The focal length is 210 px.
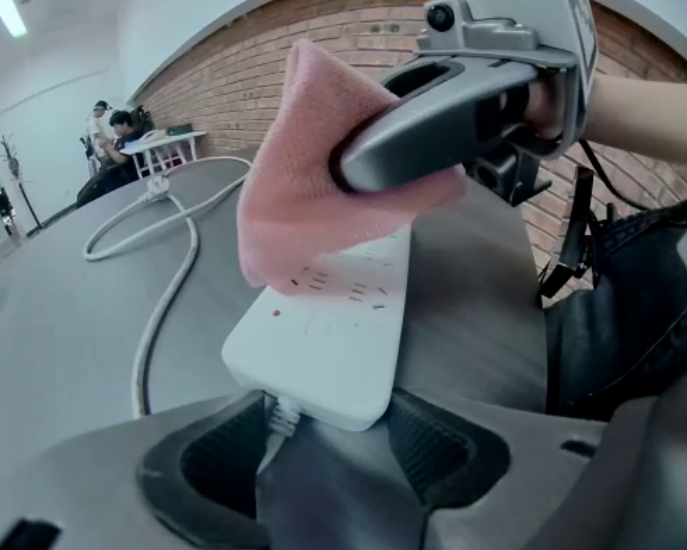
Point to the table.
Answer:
(48, 367)

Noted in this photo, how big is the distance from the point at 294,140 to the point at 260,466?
15.2 centimetres

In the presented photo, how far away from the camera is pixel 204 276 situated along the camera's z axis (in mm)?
165

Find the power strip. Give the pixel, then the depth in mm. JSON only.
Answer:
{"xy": [335, 330], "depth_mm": 107}

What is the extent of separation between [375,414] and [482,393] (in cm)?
8.3

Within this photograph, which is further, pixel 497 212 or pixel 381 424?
pixel 497 212

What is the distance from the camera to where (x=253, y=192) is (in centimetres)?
9.4

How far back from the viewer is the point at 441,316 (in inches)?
6.16

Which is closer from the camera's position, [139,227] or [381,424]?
[381,424]

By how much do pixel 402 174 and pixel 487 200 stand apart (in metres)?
0.443

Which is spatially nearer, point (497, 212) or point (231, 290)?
point (231, 290)

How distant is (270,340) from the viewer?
0.319 ft

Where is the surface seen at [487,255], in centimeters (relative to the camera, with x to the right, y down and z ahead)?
(17.8, -2.6, 23.7)

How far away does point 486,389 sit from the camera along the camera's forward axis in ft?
0.372

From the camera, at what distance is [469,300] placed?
0.174 metres

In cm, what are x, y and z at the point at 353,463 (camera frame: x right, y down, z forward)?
(0.6, 9.1, 8.0)

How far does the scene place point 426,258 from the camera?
0.215 metres

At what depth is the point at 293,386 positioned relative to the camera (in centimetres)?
8.2

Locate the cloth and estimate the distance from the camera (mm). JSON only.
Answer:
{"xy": [298, 177], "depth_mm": 96}
